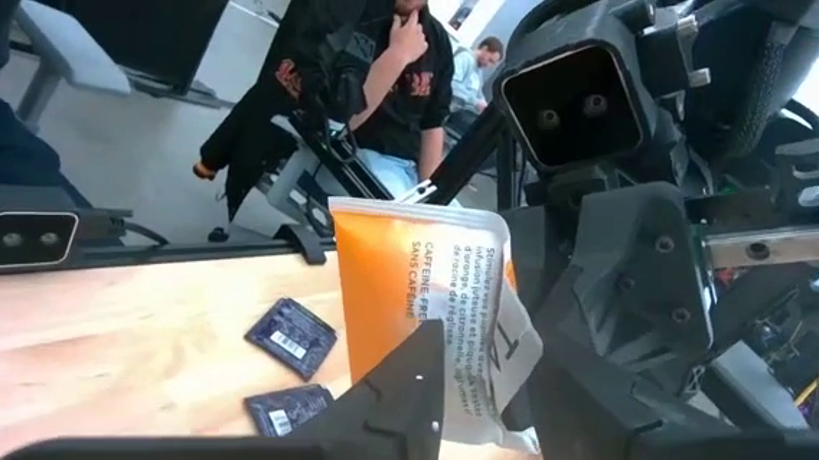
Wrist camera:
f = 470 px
1. Measure the width of the dark blue packet at 294,336 from the image. Answer in cm.
approx. 6 centimeters
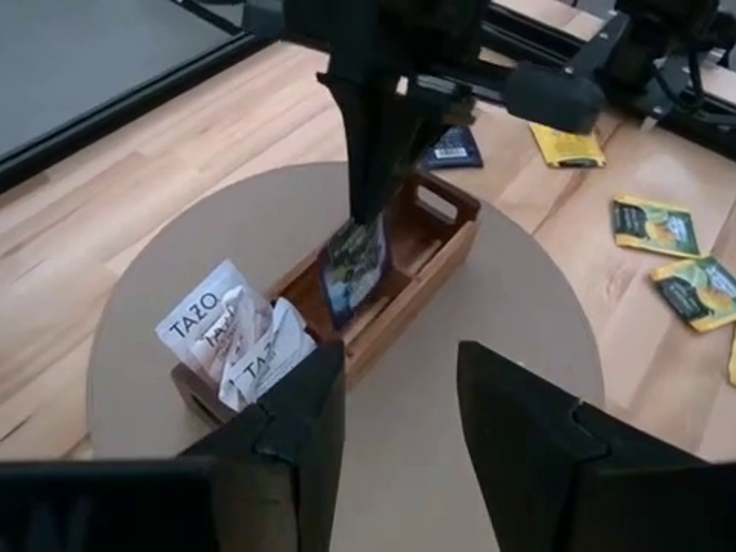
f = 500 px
2. Measure the width of the thin tea packet at 652,224 from the image. Answer in cm.
approx. 8 centimeters
